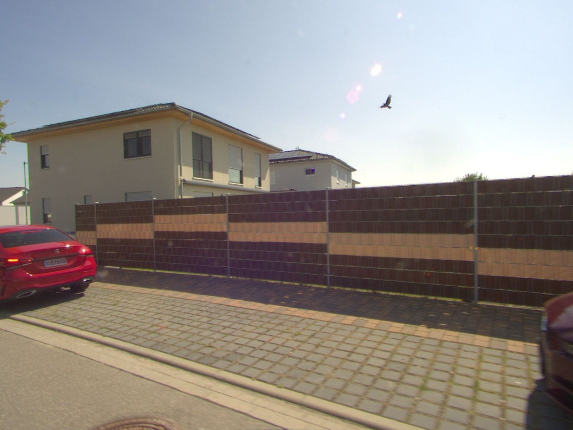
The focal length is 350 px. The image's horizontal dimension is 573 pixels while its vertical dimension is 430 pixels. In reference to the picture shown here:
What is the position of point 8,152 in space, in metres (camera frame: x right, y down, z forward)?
(-8.08, -1.73, 10.08)

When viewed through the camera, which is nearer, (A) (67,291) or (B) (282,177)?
(A) (67,291)

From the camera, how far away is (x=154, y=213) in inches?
368

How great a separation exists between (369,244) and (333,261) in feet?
2.54

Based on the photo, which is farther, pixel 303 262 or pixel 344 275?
pixel 303 262

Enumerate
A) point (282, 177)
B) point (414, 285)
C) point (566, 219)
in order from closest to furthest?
point (566, 219)
point (414, 285)
point (282, 177)

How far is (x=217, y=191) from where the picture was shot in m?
18.5

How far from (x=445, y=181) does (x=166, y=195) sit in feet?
41.9

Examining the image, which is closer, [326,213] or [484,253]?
[484,253]

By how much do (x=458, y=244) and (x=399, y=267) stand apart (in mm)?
999

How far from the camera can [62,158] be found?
18.2 meters

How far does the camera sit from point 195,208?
28.2 ft

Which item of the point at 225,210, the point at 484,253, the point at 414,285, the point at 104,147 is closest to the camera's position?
the point at 484,253

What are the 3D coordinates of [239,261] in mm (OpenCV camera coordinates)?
(-1082, 1023, 7972)

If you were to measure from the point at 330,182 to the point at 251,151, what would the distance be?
425 inches

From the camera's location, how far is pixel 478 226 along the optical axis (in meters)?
5.50

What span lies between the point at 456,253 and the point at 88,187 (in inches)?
690

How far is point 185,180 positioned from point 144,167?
2059 mm

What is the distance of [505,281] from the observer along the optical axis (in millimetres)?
5292

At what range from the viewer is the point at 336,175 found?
32.8m

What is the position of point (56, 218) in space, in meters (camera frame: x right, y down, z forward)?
(-12.22, 0.18, 18.44)

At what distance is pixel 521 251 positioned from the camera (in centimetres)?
521

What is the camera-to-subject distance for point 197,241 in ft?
28.2
